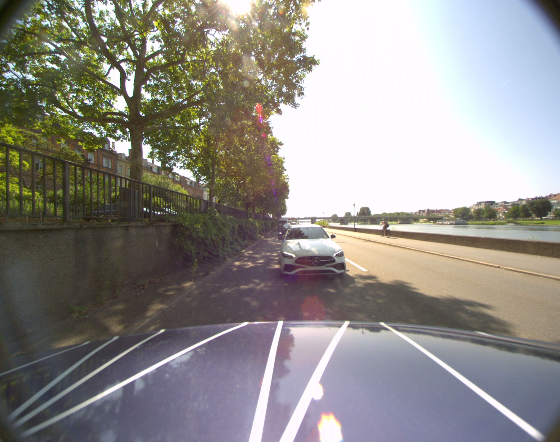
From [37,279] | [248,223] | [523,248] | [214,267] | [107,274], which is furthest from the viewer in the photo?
[248,223]

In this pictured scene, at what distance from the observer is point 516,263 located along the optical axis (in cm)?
702

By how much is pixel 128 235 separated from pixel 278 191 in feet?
101

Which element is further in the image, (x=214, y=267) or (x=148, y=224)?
(x=214, y=267)

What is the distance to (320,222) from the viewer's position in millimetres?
57061

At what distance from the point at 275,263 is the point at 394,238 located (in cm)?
1299

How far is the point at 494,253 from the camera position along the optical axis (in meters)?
8.91

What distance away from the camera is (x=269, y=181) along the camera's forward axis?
28.7 meters

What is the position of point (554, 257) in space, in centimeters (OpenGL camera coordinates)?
(1001, -126, -722)

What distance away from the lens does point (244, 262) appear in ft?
27.9

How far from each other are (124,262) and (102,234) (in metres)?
0.79

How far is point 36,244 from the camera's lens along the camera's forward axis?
8.74ft

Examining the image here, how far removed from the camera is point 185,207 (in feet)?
23.3

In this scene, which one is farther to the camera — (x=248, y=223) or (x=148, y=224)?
(x=248, y=223)

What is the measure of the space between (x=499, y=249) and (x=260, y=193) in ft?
95.7

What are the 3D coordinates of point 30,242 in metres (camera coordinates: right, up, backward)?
(-3.29, -0.25, -2.59)

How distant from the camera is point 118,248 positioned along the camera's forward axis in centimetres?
399

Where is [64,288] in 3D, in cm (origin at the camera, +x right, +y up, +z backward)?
(-328, -98, -297)

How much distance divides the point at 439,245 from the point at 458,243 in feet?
3.28

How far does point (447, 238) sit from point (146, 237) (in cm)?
1521

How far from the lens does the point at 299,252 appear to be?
18.6ft

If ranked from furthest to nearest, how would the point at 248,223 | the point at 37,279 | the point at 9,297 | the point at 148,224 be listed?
the point at 248,223 → the point at 148,224 → the point at 37,279 → the point at 9,297

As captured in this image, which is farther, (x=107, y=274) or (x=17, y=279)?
(x=107, y=274)
